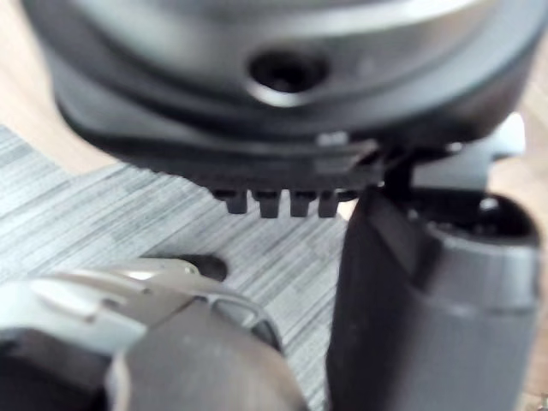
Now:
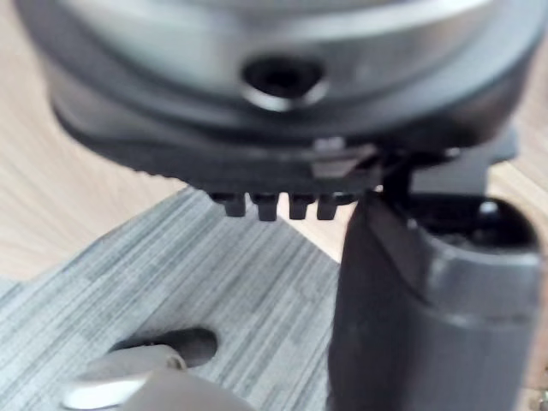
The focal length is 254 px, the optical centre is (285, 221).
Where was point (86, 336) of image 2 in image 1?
[114, 238]
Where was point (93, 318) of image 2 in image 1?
[124, 224]
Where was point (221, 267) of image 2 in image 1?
hidden
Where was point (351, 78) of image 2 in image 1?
moved
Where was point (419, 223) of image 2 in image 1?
on the gripper
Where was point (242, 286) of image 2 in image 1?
[259, 229]
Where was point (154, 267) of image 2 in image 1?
[183, 194]
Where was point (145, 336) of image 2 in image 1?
[165, 251]
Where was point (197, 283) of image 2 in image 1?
[218, 217]
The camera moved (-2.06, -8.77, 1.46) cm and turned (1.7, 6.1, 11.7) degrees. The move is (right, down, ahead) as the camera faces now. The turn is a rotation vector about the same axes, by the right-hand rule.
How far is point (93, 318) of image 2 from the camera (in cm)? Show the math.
In image 1: (124, 224)
Lens distortion: small
Without the rotation = (124, 224) rotated by (-1.7, -6.1, -11.7) degrees = (88, 270)
Shift in y = 270 − 318 = -48 px
Pixels from centre = 270 − 221 = 49 px
Depth = (focal length × move down − pixels from centre × move ahead) ÷ shift = (254 × (-8.77) − 49 × 1.46) ÷ (-48) = (-2227.58 − 71.54) ÷ (-48) = -2299.12 ÷ (-48) = 47.9 cm
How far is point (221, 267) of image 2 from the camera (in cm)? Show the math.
In image 1: hidden, so can't triangulate
Depth ≈ 55.7 cm
